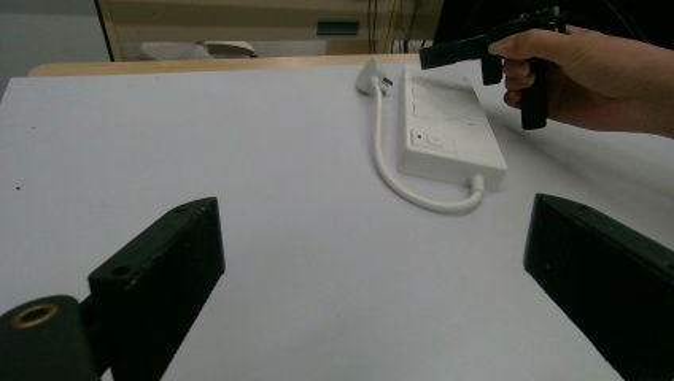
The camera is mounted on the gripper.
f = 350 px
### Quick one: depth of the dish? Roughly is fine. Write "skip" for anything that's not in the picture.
skip

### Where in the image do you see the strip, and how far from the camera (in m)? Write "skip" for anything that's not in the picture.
(445,126), 0.32 m

